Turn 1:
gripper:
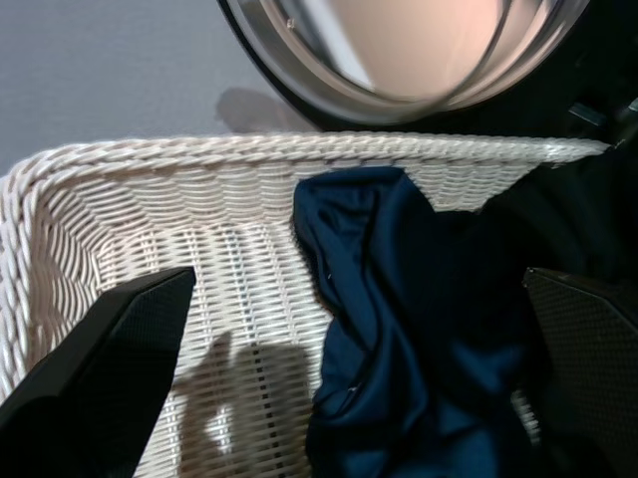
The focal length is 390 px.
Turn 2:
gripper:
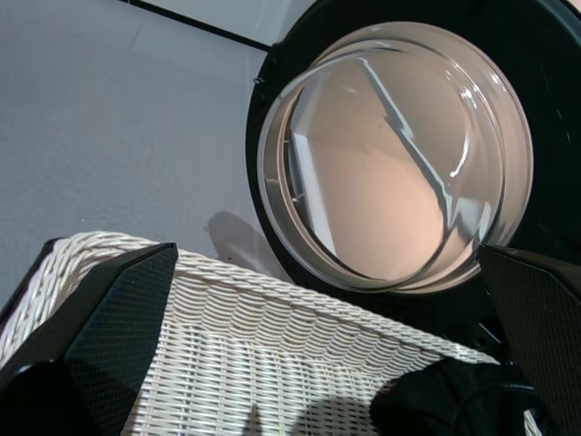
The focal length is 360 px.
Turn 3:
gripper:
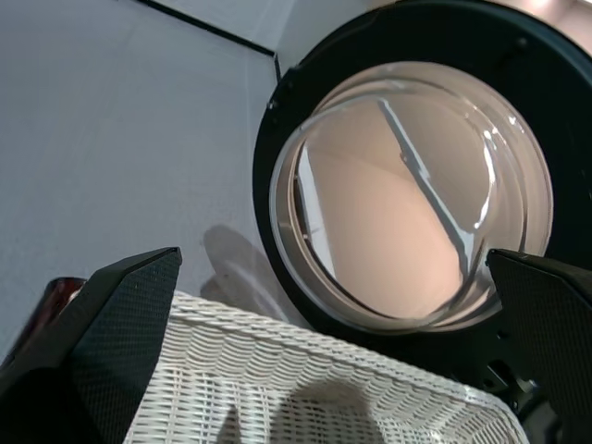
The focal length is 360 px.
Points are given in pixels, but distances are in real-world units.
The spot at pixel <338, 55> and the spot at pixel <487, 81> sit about 6.1 inches from each other.
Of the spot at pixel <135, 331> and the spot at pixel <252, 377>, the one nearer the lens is the spot at pixel <135, 331>.
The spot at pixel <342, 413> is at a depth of 12.0 inches.
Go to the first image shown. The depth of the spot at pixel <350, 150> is 7.9 inches.
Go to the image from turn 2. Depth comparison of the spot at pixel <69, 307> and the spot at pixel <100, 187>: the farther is the spot at pixel <100, 187>.
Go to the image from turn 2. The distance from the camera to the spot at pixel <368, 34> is 13.3 inches.
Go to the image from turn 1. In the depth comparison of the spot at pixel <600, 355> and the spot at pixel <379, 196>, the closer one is the spot at pixel <600, 355>.
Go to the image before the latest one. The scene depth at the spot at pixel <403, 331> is 12.4 inches.
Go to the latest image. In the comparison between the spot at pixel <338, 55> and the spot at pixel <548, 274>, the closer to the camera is the spot at pixel <548, 274>.
